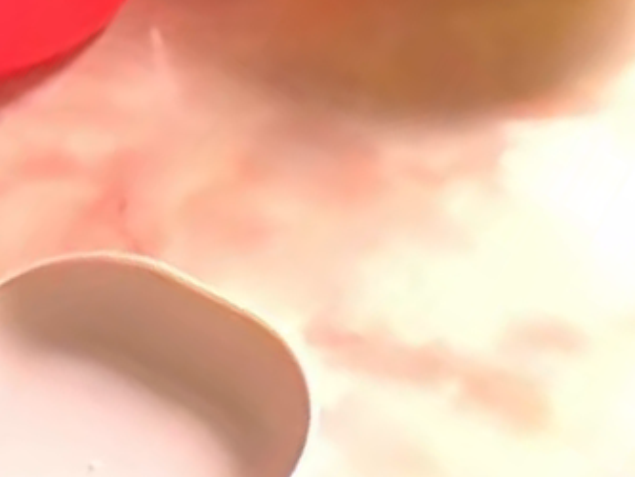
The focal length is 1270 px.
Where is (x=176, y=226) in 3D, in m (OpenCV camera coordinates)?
(-0.057, -0.005, 0.517)

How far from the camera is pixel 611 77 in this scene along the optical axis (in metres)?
0.564

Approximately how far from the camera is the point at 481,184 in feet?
1.720

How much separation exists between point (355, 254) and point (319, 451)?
0.308ft

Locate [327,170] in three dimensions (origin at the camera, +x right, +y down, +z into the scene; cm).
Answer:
(0.4, -2.8, 53.4)

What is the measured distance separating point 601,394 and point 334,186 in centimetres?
14.1

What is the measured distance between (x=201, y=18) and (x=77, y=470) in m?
0.242

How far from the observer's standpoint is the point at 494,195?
51.9 centimetres

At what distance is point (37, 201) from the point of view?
0.521 metres

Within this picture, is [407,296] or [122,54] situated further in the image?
[122,54]

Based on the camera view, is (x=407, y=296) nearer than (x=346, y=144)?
Yes

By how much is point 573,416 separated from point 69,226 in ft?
0.683

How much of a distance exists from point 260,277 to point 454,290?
2.95 inches

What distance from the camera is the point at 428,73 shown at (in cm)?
56.7

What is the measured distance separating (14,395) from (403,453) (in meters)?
0.132

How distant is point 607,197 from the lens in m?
0.513

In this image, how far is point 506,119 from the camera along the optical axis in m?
0.548

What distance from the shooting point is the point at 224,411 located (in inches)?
17.00

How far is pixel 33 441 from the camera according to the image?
42.9 centimetres

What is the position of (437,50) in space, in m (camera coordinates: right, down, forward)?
(0.055, -0.086, 0.577)
